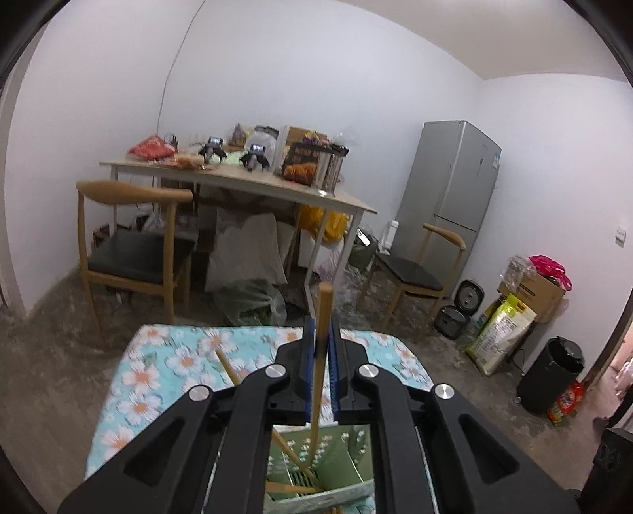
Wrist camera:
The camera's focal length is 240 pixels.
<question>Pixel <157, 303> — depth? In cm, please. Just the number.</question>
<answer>108.0</answer>
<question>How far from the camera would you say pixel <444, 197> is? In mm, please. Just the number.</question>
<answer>1689</answer>
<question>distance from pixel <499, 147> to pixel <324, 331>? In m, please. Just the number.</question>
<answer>2.457</answer>
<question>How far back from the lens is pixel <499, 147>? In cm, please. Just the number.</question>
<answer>154.2</answer>
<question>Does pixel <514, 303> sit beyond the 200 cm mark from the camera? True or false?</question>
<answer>false</answer>
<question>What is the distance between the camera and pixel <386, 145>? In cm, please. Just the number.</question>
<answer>202.9</answer>
